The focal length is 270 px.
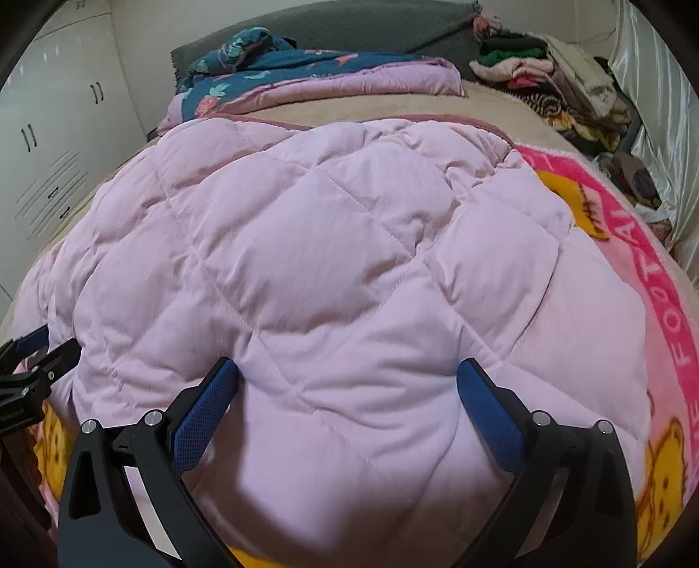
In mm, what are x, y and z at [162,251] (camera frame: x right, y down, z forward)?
(-96, -18, 115)

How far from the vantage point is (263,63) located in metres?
0.889

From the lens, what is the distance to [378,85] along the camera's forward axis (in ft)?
2.551

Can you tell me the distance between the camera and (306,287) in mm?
107

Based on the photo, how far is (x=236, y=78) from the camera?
84.0cm

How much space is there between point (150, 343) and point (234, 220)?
72mm

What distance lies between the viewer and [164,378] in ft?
0.306

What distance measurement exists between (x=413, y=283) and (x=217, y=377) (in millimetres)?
88

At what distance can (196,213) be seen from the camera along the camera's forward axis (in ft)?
0.405

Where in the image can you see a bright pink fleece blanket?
(655, 331)

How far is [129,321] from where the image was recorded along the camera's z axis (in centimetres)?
9.9

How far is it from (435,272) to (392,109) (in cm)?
69.8

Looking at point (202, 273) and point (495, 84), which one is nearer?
point (202, 273)

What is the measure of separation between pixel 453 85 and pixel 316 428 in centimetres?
112.1

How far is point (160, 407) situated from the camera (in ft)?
0.284

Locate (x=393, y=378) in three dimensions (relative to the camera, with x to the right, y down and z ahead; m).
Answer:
(0.017, 0.034, 0.095)

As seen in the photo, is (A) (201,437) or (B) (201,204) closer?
(A) (201,437)
